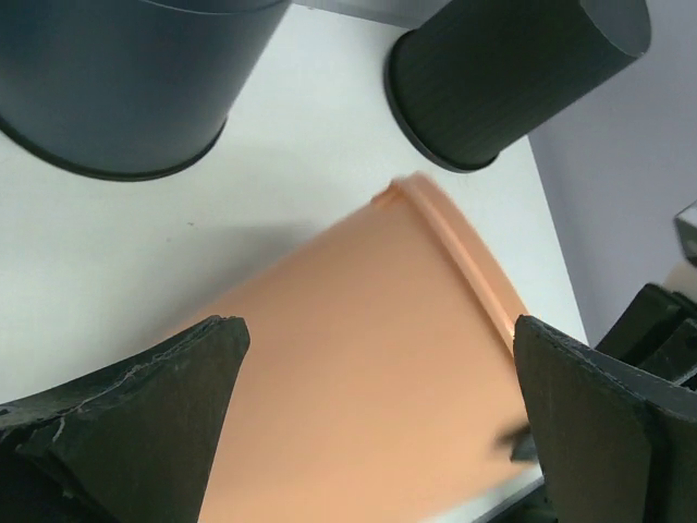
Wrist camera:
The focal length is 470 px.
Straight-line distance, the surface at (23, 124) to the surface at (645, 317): 47.8 cm.
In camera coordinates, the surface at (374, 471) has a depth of 26.1 cm.
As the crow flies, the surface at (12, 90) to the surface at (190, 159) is 15.1 cm.
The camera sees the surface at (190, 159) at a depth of 48.5 cm.
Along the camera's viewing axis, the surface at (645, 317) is 24.9 cm out.
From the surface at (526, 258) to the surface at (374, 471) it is 56.4 cm.
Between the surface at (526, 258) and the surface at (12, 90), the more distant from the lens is the surface at (526, 258).
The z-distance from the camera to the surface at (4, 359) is 38.2 cm.
